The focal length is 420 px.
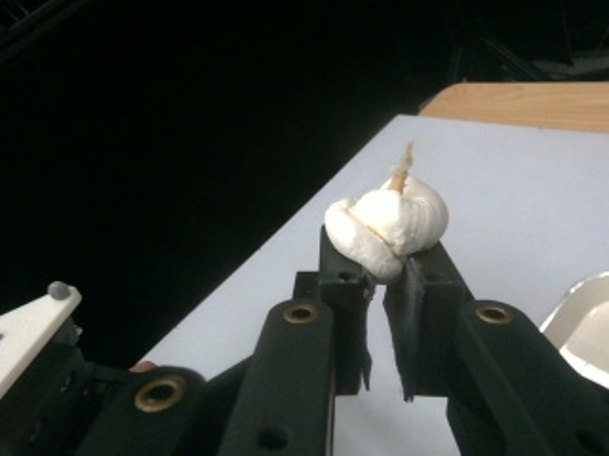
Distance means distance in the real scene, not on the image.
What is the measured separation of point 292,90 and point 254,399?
1.041m

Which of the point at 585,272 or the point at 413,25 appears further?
the point at 413,25

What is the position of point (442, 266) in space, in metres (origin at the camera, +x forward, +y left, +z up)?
(0.082, -0.028, -0.008)

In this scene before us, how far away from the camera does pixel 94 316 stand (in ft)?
3.190

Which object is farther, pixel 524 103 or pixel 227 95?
pixel 227 95

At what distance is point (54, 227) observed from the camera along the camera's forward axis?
2.947 ft

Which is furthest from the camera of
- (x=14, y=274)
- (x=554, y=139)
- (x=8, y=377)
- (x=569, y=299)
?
(x=14, y=274)

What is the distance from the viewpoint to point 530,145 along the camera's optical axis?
0.360 metres

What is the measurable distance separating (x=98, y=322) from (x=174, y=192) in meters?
0.345

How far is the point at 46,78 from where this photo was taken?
823 millimetres

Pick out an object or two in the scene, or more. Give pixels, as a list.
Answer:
- short tan point (404, 162)

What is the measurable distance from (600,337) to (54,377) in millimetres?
262

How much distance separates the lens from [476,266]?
301mm

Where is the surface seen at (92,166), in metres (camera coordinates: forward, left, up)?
(0.893, 0.442, 0.130)

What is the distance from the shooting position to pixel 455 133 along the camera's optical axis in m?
0.434

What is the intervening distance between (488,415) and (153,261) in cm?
101.1

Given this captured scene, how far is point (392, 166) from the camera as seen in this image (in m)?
0.459

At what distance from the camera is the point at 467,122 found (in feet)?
1.436
